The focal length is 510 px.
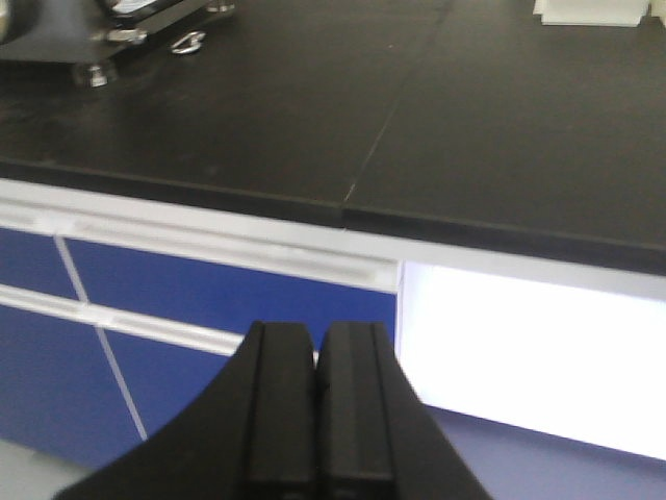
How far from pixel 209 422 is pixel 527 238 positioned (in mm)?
355

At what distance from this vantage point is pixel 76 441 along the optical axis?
1.009 meters

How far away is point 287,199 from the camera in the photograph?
45.3 cm

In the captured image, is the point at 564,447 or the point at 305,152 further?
the point at 564,447

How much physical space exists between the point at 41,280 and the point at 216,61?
386 millimetres

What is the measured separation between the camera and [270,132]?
554mm

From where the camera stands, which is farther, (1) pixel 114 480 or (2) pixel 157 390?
(2) pixel 157 390

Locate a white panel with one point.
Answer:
[531,354]

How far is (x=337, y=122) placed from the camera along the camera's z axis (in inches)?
22.19

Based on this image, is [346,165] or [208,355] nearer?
[346,165]

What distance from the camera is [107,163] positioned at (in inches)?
20.97

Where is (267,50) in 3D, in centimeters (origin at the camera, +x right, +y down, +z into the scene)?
(-8.1, -27.1, 79.3)

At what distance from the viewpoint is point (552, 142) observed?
1.605 ft

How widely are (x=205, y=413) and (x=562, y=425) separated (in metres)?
1.062

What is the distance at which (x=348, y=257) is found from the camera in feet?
1.521

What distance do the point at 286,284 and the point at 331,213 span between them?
107 mm

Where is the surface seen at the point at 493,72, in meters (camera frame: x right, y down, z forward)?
(0.216, -0.194, 0.648)

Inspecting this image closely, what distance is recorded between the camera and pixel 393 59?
0.718m
